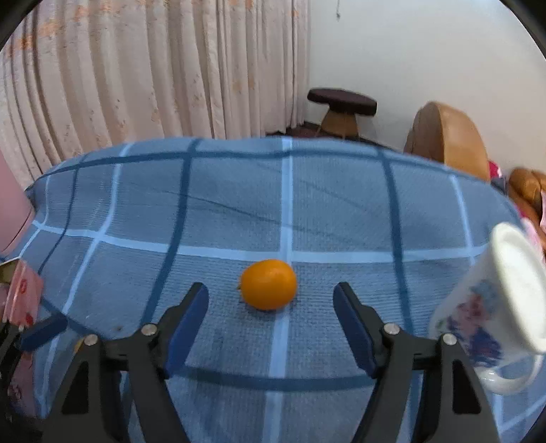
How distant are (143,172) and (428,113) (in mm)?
1497

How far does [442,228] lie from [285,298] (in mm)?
178

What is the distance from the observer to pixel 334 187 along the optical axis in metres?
0.198

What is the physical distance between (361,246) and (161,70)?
1.254 metres

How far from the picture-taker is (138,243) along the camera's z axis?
19.3 cm

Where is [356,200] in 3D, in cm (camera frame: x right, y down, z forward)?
(7.8, -2.0, 19.3)

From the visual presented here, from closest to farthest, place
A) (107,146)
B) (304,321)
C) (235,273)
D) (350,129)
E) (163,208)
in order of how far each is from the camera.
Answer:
(304,321), (235,273), (163,208), (107,146), (350,129)

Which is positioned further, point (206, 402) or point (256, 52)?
point (256, 52)

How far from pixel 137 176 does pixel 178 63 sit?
45.59 inches

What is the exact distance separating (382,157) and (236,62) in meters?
1.503

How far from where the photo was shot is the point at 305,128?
2.202 metres

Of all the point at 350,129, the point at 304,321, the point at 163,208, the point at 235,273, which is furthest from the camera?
the point at 350,129

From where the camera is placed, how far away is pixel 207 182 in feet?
0.693

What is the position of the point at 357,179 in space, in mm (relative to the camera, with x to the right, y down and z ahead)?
(82, -42, 196)

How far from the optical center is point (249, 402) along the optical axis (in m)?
0.100

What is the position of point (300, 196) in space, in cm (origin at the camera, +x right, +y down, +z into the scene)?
(2.5, -2.3, 20.1)

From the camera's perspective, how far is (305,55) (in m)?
1.677

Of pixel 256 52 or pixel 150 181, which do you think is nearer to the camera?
pixel 150 181

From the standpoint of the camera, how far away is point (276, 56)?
1489 millimetres

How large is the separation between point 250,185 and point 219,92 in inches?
51.72

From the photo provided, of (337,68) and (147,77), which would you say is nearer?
(147,77)

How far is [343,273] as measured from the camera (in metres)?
0.170

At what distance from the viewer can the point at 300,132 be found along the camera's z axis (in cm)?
210.5
